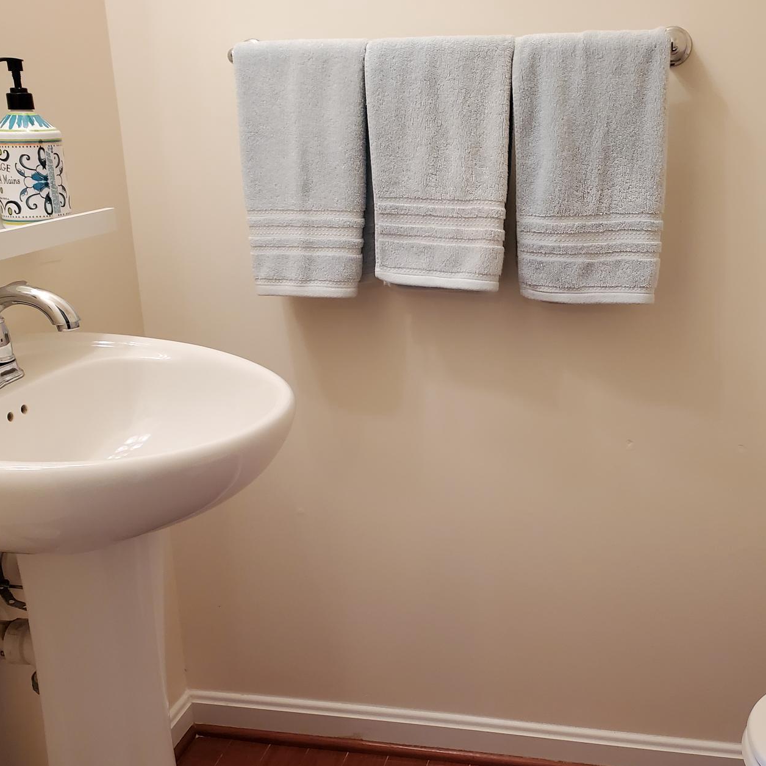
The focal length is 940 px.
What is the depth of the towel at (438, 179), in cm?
133.1
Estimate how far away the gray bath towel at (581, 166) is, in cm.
130.0
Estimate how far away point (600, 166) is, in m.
1.264
